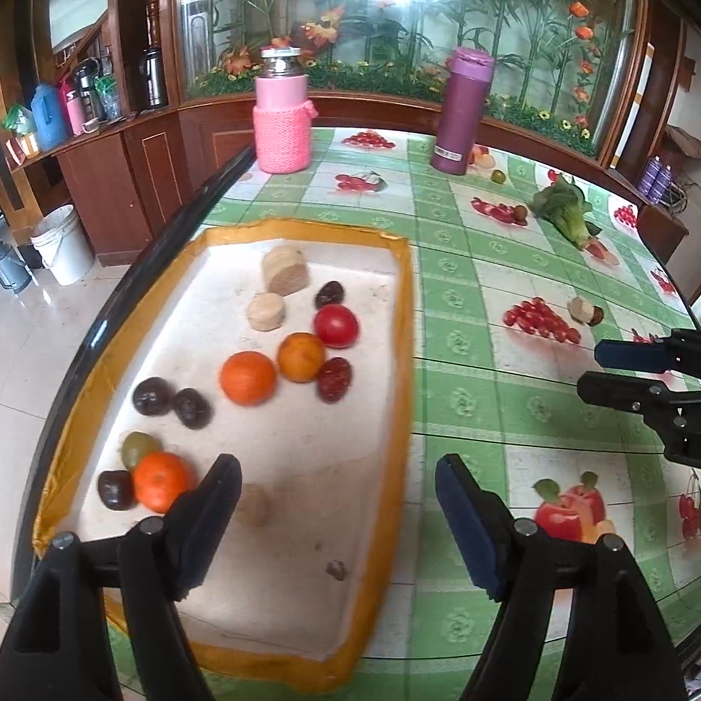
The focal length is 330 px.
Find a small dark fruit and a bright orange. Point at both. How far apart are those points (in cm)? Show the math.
Small dark fruit: pixel (193, 410), depth ≈ 18.8 cm
Bright orange: pixel (247, 376), depth ≈ 18.9 cm
Difference in the image plane ≈ 4.1 cm
Depth difference = 18.9 − 18.8 = 0.1 cm
Distance = √(difference in the image plane² + depth difference²) = √(4.1² + 0.1²) = 4.1 cm
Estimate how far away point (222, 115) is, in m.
0.94
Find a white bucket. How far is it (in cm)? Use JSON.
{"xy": [73, 252], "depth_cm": 123.3}
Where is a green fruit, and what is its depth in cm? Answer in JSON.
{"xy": [139, 444], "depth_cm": 16.8}
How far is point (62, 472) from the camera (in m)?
0.14
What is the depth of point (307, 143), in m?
0.37
